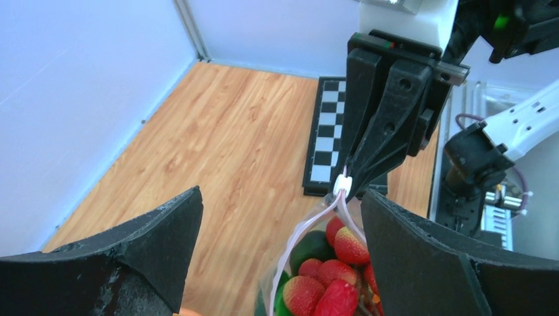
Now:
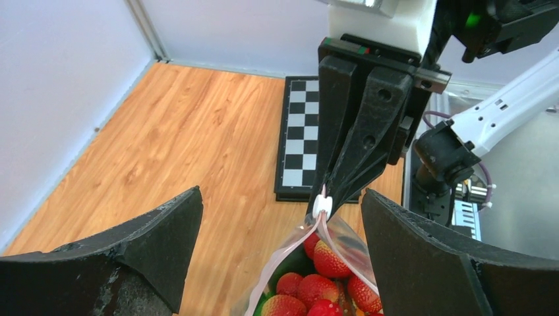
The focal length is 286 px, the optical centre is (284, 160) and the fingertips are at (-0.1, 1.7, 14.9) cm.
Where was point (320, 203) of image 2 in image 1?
[341, 182]
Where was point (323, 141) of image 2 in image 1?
[347, 127]
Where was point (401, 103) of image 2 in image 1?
[420, 92]
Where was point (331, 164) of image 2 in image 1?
[353, 148]
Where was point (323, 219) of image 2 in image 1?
[343, 196]
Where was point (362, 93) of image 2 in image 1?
[385, 83]
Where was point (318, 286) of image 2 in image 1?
[337, 269]
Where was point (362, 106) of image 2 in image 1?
[385, 95]
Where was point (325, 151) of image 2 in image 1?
[348, 136]
